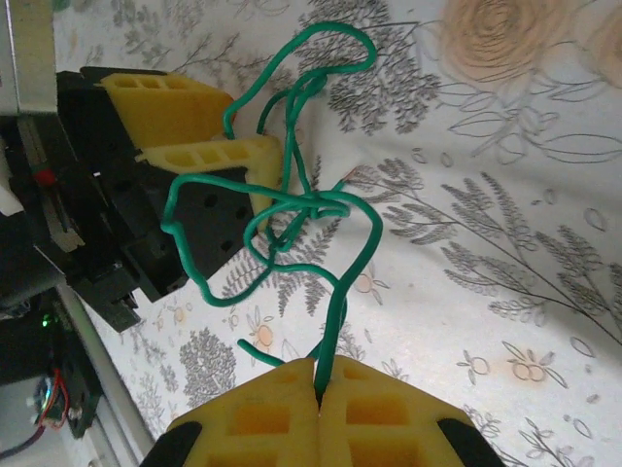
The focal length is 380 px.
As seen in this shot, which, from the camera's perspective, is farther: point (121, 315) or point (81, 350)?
point (81, 350)

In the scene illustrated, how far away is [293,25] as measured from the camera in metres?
0.176

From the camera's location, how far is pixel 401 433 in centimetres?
6.0

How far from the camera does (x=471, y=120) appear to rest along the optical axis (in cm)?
12.6

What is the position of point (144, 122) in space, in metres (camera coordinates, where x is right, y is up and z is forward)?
(-0.080, 0.052, 0.177)

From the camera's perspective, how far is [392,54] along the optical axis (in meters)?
0.145

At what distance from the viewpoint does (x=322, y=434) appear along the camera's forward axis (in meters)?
0.061

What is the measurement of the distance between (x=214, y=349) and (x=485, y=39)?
0.657 feet

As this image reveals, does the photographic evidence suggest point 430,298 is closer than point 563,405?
No

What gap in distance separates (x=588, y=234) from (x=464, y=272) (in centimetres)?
3.7

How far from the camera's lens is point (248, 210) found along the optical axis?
0.515ft

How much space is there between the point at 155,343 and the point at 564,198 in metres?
0.257

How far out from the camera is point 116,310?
0.144m

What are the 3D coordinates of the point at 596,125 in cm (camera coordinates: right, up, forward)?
(7.9, 3.0, 10.5)

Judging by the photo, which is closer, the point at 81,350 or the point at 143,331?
the point at 143,331

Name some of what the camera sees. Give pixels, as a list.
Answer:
- green cable [292,209]

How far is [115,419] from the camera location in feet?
1.035

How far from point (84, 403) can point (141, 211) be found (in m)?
0.295
